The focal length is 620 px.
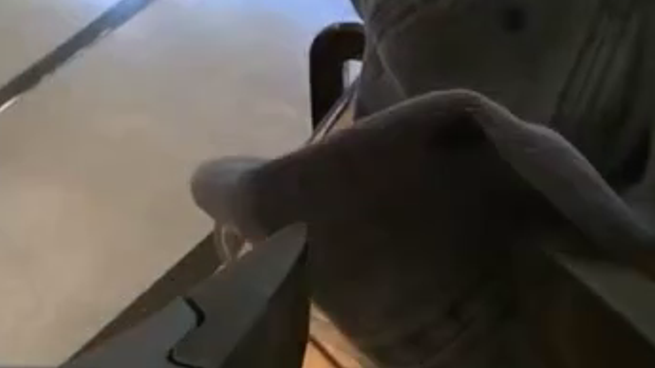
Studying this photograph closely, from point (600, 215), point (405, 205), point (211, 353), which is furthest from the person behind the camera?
point (405, 205)

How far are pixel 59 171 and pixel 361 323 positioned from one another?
1554 mm

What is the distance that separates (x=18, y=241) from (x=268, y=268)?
4.843 ft

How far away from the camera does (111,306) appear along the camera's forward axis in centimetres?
128.5

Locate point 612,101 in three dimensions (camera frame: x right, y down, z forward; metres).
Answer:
(0.100, -0.029, 0.208)

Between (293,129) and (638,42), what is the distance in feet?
4.709

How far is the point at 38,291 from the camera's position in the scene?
1.313m

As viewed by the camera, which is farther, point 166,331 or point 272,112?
point 272,112

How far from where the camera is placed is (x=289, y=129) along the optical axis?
162.3cm

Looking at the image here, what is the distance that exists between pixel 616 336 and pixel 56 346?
1.316 m

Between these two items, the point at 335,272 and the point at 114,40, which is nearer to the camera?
the point at 335,272

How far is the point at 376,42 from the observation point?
25.8 cm

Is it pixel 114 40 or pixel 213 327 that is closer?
pixel 213 327

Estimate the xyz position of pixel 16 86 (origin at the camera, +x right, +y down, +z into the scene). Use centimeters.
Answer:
(-86.2, -27.4, 173.7)

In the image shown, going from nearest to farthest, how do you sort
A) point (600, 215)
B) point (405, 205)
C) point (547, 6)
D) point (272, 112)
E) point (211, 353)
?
point (211, 353)
point (600, 215)
point (405, 205)
point (547, 6)
point (272, 112)

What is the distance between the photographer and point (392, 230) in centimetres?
11.9

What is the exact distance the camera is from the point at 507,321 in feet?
0.389

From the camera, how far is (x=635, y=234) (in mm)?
92

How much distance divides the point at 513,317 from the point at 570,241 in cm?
3.0

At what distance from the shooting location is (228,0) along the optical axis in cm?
201.9

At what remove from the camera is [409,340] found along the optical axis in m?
0.127

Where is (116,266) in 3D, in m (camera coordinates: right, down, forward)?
(-0.446, 0.173, 1.348)

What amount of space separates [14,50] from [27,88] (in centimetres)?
19.0
